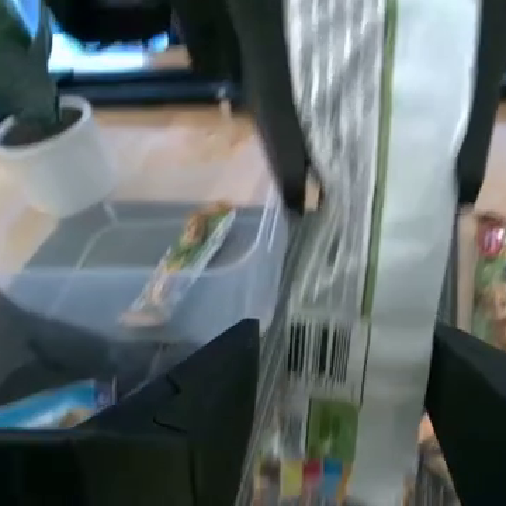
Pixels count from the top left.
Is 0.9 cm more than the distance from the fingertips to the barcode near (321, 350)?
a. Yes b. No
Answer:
b.
